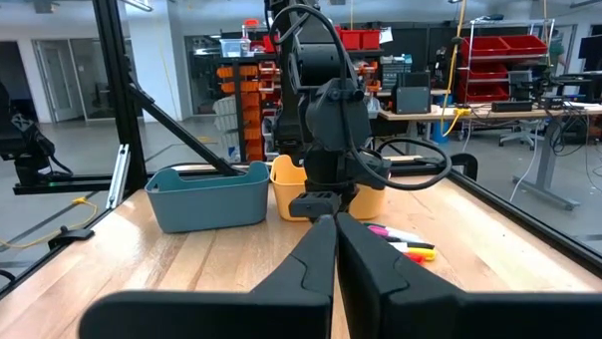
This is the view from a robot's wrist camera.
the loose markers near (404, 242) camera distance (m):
0.47
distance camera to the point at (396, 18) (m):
4.71
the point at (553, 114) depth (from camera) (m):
2.28
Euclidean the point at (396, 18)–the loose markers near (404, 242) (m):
5.00
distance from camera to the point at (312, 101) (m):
0.38
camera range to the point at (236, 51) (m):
2.77
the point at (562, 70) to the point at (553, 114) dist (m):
3.13
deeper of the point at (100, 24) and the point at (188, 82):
point at (188, 82)
